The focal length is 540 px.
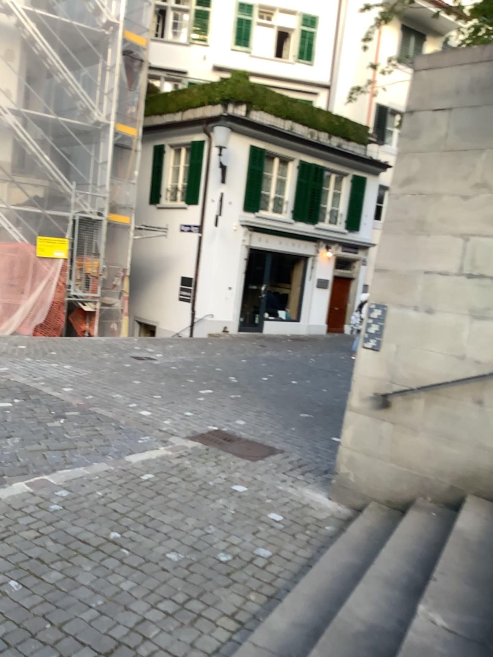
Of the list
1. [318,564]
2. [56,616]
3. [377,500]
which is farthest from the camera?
[377,500]

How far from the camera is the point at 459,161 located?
3.81m

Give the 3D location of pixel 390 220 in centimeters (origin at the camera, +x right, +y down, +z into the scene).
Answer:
(111, -77, 417)

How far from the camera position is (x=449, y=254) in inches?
152

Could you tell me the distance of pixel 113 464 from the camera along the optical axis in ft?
15.5

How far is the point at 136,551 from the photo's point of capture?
128 inches

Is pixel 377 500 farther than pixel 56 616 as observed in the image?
Yes

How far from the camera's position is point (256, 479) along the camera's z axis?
4684mm

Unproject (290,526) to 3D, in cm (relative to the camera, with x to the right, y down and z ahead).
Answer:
(31, 144, 382)

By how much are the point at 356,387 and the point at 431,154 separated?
1.83m

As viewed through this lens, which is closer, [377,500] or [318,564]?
[318,564]

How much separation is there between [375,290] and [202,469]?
7.11 feet

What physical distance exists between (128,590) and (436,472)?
2228mm

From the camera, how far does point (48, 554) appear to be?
312 cm

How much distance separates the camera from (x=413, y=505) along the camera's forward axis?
12.8ft

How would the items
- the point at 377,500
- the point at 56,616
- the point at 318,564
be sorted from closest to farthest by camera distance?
the point at 56,616 < the point at 318,564 < the point at 377,500

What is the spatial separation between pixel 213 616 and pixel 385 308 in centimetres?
247

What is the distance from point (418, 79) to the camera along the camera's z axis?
13.1ft

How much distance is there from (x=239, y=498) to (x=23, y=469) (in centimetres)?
178

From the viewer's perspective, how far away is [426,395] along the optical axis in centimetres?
393

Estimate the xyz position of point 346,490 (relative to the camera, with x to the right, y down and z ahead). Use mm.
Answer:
(798, 1334, 4293)

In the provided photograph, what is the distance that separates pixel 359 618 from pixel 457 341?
205cm
